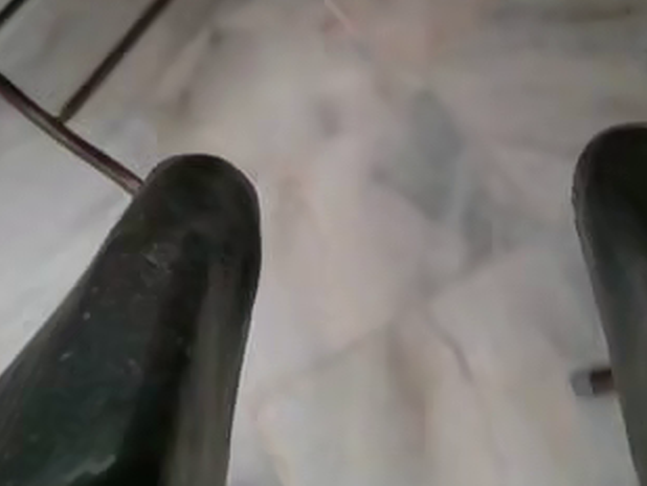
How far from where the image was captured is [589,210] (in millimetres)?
111

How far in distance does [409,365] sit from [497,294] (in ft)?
0.381

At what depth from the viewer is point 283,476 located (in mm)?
850

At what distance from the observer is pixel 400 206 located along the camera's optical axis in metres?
0.979

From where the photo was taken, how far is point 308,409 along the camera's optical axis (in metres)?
0.877

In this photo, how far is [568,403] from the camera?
793 millimetres

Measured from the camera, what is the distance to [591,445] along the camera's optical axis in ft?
2.523

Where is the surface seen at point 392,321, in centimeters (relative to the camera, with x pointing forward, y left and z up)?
(89.5, -7.2, -8.0)

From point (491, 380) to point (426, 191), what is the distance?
0.247 metres

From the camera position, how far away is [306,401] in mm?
882

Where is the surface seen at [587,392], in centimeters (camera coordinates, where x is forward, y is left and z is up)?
(79.4, -24.4, -13.8)

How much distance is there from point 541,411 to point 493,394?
0.157ft

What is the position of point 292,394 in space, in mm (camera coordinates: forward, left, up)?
(892, 32, -153)

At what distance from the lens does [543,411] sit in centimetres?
79.7

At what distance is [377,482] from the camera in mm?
815
